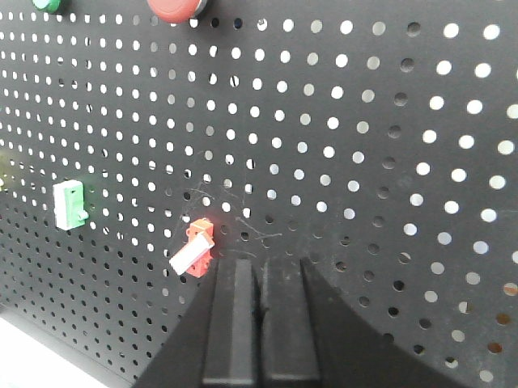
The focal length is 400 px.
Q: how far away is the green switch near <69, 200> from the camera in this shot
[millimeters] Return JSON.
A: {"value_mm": 316}
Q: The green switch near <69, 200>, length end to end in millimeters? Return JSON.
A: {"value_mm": 37}
